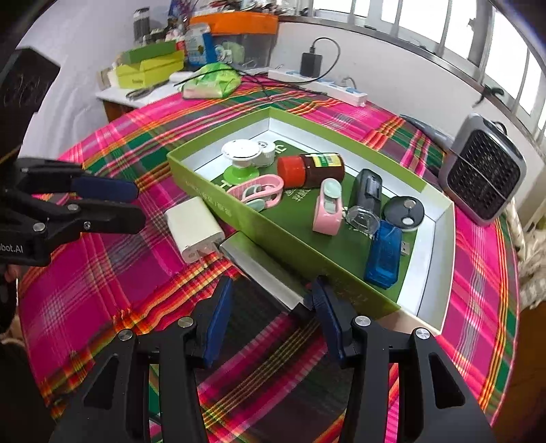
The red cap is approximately 2.3 centimetres in width.
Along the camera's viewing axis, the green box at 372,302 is 10.3 centimetres out.
